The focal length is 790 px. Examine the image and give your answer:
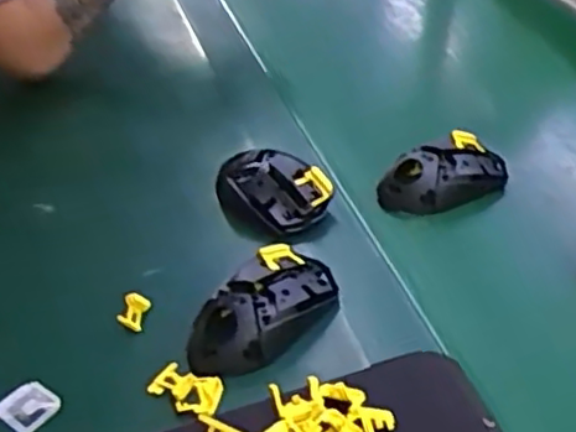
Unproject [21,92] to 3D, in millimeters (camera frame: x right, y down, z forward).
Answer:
(-281, -131, 849)

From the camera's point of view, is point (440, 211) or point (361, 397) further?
point (440, 211)

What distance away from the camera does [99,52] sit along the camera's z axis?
94.9 centimetres

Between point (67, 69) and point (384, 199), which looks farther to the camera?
point (67, 69)

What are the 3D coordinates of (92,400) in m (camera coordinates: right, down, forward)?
(-0.128, 0.121, 0.523)

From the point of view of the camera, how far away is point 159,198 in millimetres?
707

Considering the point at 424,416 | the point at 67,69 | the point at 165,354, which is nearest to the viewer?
the point at 424,416

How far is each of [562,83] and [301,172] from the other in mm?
794

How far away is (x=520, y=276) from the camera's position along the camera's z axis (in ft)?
2.348

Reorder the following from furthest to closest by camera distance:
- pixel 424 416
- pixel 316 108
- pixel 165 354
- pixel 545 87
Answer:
pixel 316 108, pixel 545 87, pixel 165 354, pixel 424 416

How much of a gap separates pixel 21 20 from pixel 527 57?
886 mm

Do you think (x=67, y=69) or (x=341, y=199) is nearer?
(x=341, y=199)

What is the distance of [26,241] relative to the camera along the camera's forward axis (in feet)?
2.187

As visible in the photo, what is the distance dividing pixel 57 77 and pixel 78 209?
0.812ft

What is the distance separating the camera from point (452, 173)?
2.185ft

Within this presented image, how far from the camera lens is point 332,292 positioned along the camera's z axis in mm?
564

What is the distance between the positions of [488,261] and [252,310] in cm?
26.9

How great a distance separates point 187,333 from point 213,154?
0.230 m

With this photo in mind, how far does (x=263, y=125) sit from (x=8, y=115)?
286mm

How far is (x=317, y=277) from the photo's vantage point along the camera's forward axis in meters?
0.570

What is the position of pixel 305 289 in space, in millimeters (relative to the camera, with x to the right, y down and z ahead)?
(12, 51, 555)

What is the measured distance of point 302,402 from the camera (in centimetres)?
49.1

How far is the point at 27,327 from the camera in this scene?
0.575 m
